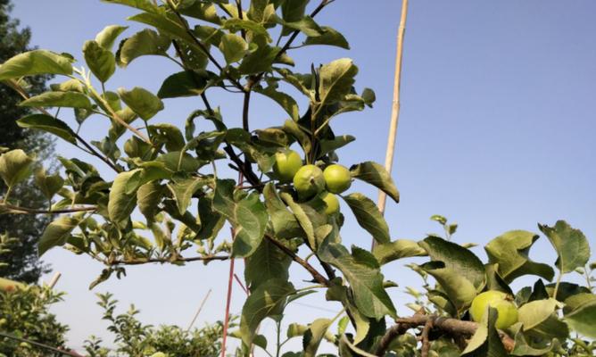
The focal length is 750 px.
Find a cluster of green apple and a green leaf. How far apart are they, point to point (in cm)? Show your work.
Cluster of green apple: pixel (312, 178), depth ≈ 98.5 cm
Green leaf: pixel (360, 278), depth ≈ 93.1 cm
Difference across the image ≈ 13.7 cm
Depth difference = 98.5 − 93.1 = 5.4 cm
Straight-line distance = √(difference across the image² + depth difference²) = √(13.7² + 5.4²) = 14.7 cm
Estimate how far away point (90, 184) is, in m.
1.158
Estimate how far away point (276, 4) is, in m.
1.037
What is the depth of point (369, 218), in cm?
107.5
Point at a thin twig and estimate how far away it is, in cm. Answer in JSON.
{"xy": [300, 261], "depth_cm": 103.1}
